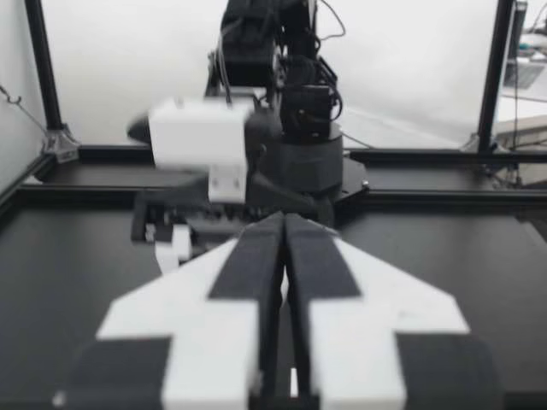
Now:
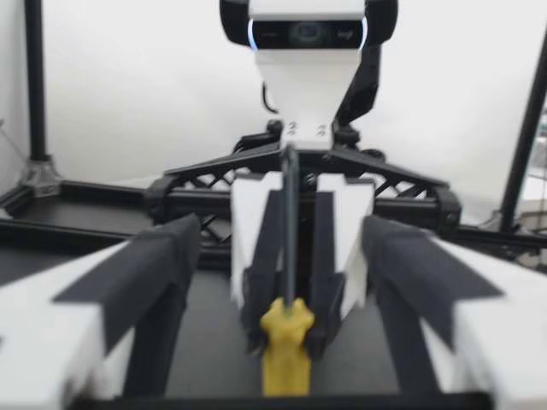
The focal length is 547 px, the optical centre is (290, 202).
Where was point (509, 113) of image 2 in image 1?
[480, 40]
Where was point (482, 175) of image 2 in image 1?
[460, 101]
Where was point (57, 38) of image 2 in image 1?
[56, 15]
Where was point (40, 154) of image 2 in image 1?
[56, 123]
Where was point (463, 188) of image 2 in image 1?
[444, 115]
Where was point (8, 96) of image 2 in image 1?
[21, 74]
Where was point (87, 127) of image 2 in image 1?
[94, 94]
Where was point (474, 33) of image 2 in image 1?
out of view
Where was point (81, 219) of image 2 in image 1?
[102, 178]
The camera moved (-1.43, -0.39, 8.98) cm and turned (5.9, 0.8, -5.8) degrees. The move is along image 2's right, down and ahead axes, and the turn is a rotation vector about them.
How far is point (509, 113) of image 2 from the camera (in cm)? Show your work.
In image 1: (480, 40)
Lens distortion: small
Without the rotation = (480, 40) rotated by (-5.9, -0.8, 5.8) degrees = (479, 119)
Shift in x = 479 - 509 = -30 px
Pixels from centre = 479 - 290 = 189 px
Depth = (focal length * move right - pixels from centre * move ahead) / shift = (547 * (-1.43) - 189 * 8.98) / (-30) = (-782.21 - 1697.22) / (-30) = -2479.43 / (-30) = 82.6 cm
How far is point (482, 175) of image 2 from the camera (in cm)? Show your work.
In image 1: (460, 101)
Lens distortion: small
Without the rotation = (460, 101) rotated by (-5.9, -0.8, 5.8) degrees = (456, 175)
Shift in x = 456 - 482 = -26 px
Pixels from centre = 456 - 290 = 166 px
Depth = (focal length * move right - pixels from centre * move ahead) / shift = (547 * (-1.43) - 166 * 8.98) / (-26) = (-782.21 - 1490.68) / (-26) = -2272.89 / (-26) = 87.4 cm
